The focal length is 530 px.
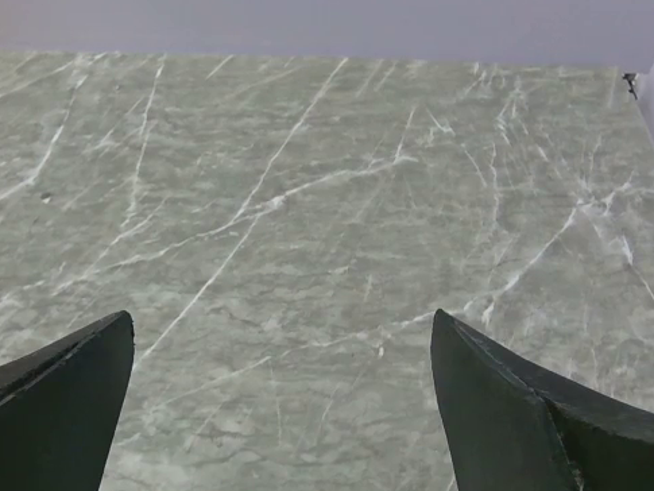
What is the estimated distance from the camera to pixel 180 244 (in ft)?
1.550

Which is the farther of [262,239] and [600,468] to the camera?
[262,239]

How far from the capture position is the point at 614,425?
2.89 inches

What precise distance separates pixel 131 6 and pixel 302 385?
548 millimetres

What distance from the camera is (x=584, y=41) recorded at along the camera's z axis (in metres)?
0.639

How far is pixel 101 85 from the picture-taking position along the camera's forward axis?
65.3 cm

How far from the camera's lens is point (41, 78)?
67.0 cm

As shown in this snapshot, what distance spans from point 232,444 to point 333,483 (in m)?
0.072

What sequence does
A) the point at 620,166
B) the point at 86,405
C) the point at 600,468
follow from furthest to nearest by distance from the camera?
the point at 620,166, the point at 86,405, the point at 600,468

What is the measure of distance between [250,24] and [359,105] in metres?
0.188

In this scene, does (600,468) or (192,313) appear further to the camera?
(192,313)

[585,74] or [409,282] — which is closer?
[409,282]

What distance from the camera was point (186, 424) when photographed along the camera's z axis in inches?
14.17

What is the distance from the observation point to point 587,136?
22.30 inches

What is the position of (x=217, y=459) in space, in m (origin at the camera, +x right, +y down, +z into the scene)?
(-0.073, 0.142, 0.344)

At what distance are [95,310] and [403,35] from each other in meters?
0.482

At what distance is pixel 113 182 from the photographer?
1.740ft

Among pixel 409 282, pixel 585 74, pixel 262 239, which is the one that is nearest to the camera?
pixel 409 282

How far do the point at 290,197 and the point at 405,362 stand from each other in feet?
0.658

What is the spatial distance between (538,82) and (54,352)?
0.646 meters

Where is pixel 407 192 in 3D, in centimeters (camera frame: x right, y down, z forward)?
(7.7, -5.1, 51.4)

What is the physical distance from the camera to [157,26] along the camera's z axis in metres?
0.681

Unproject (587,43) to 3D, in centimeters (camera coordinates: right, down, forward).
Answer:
(30.5, -23.7, 64.1)
